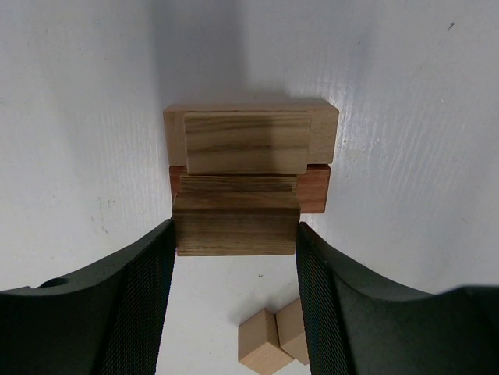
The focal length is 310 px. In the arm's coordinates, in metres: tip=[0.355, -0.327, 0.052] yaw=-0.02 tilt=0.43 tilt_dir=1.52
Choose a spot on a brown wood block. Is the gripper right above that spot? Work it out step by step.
Brown wood block: pixel (260, 353)
Going straight down, the gripper lands at: (236, 225)
Offset right in the image ≈ 0.015 m
Offset up in the image ≈ -0.114 m
Image right, in the arm's axes = (cos(yaw), sin(yaw)) = (cos(-0.02), sin(-0.02)) = (1.000, -0.020)
Image up, in the arm's axes = (-sin(yaw), cos(yaw)) = (0.020, 1.000)
Move = offset right * image right + offset up * image up = 0.015 * (1.000, -0.020) + (-0.114) * (0.020, 1.000) = (0.013, -0.114) m
Goal = tip + move = (0.355, -0.327) + (0.013, -0.114) = (0.368, -0.441) m
Length of the move = sqrt(0.013^2 + (-0.114)^2) = 0.115 m
Lined up (within 0.02 m)? 0.115 >= 0.02, so no
